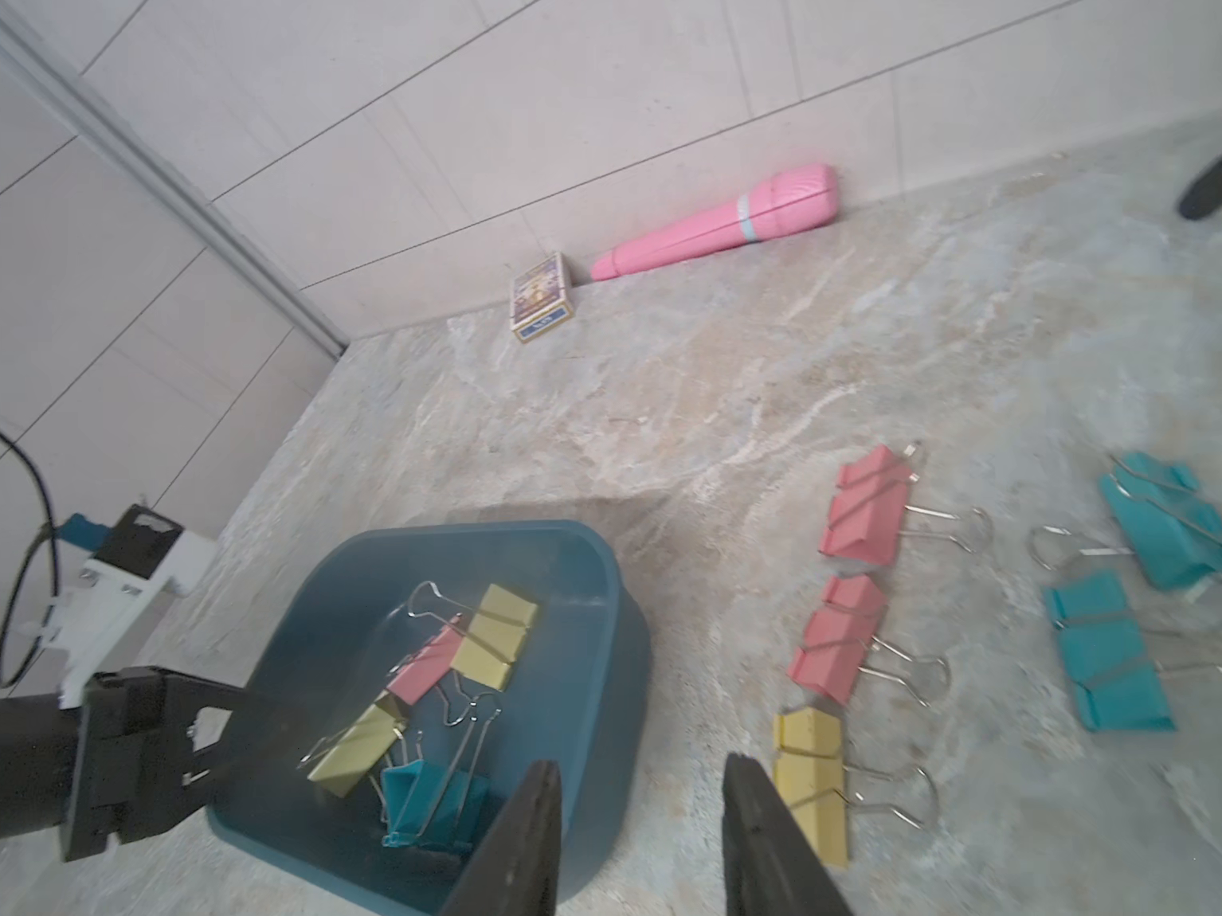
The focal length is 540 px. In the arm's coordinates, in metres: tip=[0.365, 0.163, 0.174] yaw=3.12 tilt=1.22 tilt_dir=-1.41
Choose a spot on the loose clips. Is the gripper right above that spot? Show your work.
Loose clips: at (844, 636)
Going straight down, the gripper lands at: (829, 884)
Error right in the image ~ 0.027 m
Error up in the image ~ 0.079 m
Image right, in the arm's axes = (cos(yaw), sin(yaw)) = (cos(3.12), sin(3.12)) = (-1.000, 0.022)
Image up, in the arm's axes = (-sin(yaw), cos(yaw)) = (-0.022, -1.000)
Move = error right * image right + error up * image up = 0.027 * (-1.000, 0.022) + 0.079 * (-0.022, -1.000) = (-0.029, -0.078) m
Target = tip + move = (0.365, 0.163) + (-0.029, -0.078) = (0.336, 0.085) m
Distance to move = sqrt((-0.029)**2 + (-0.078)**2) = 0.083 m
Lined up (within 0.02 m)? 0.083 >= 0.02, so no
